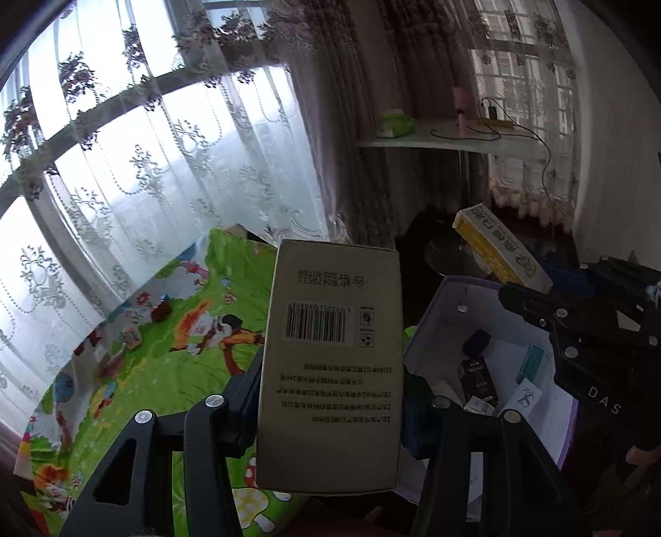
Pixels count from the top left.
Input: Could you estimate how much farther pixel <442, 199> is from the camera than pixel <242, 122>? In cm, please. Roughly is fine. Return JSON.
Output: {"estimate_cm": 73}
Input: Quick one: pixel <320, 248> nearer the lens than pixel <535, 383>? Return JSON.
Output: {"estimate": true}
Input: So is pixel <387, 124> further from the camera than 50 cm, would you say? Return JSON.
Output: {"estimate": true}
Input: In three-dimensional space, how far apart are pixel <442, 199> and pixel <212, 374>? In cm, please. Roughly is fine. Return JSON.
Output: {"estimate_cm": 155}
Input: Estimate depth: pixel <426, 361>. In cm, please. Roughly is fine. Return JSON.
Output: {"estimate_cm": 39}
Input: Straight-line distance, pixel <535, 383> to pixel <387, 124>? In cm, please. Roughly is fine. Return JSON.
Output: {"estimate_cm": 88}
